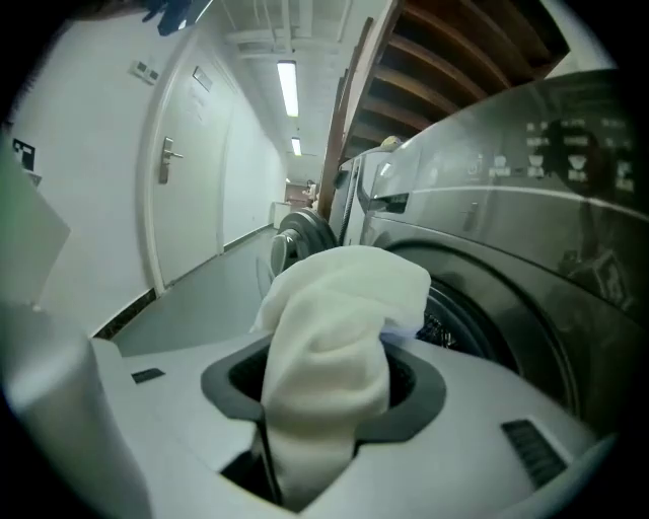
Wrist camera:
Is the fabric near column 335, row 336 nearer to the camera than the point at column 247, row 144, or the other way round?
It looks like the fabric near column 335, row 336 is nearer.

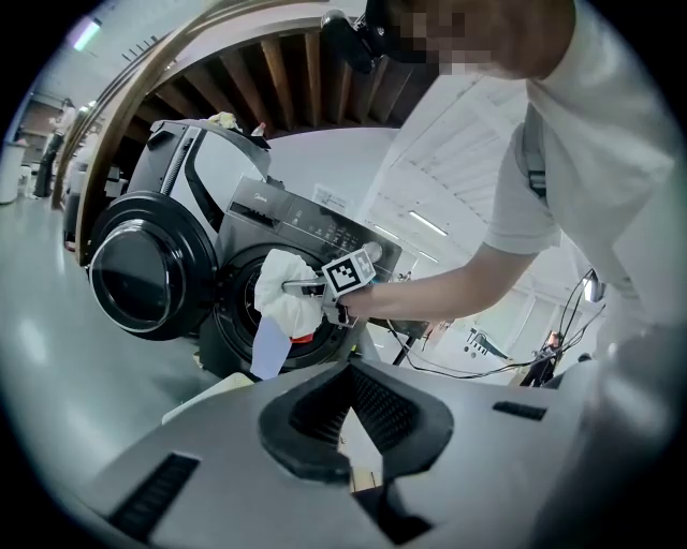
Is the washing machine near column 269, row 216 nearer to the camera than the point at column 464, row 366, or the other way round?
It looks like the washing machine near column 269, row 216 is nearer.

